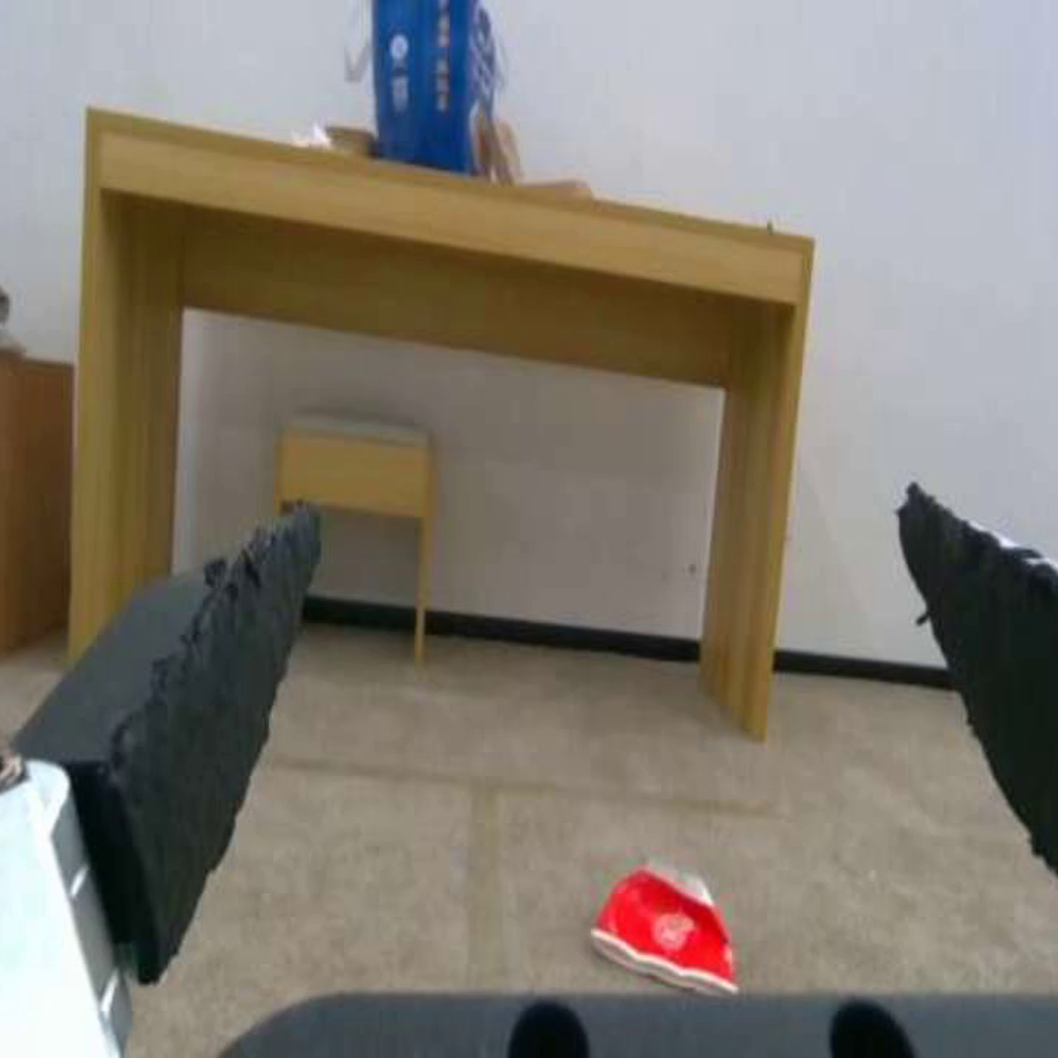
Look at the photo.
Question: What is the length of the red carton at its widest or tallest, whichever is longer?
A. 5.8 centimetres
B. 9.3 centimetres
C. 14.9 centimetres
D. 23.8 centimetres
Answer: C.

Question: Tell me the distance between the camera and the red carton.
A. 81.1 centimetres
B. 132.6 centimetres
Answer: A.

